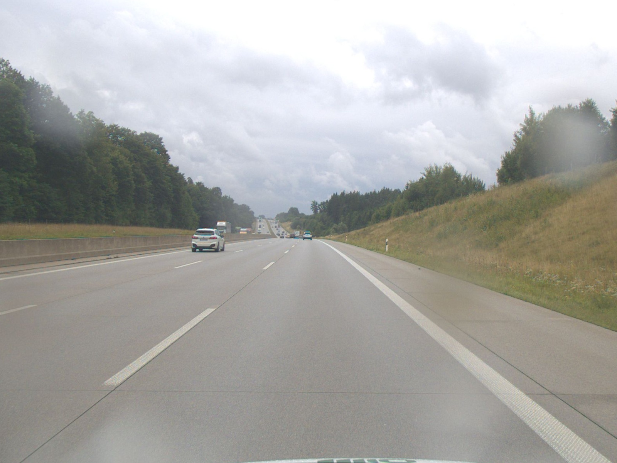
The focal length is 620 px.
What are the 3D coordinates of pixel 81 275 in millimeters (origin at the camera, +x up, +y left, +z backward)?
(-1354, 7355, -20574)

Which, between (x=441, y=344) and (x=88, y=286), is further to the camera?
(x=88, y=286)

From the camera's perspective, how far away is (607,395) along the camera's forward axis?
5852mm

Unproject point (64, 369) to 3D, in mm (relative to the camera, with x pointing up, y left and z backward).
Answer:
(-1423, 2642, -6864)

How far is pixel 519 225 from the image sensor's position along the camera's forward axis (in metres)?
38.5

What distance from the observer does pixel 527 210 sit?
138 ft

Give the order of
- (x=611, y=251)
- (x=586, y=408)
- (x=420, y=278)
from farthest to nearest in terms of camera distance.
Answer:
(x=611, y=251) → (x=420, y=278) → (x=586, y=408)

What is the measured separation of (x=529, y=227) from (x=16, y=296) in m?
28.9

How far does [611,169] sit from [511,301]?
34.7m

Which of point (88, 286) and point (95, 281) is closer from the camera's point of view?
point (88, 286)

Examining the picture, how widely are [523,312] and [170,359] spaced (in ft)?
23.5

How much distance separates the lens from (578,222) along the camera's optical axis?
30032 mm

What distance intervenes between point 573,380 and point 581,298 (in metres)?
8.53

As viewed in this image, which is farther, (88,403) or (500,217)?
(500,217)

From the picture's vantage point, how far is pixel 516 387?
6.13 metres

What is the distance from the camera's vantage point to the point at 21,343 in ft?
27.4

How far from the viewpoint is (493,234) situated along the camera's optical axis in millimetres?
37692

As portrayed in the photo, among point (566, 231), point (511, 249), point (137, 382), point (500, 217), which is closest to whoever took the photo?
point (137, 382)

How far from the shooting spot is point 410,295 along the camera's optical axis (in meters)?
15.1

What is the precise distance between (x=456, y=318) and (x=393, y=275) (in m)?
10.4

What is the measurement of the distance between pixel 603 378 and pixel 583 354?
135 centimetres

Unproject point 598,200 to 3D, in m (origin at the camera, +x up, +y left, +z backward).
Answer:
(1.67, -16.30, -34.39)

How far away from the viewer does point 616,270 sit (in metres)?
19.5
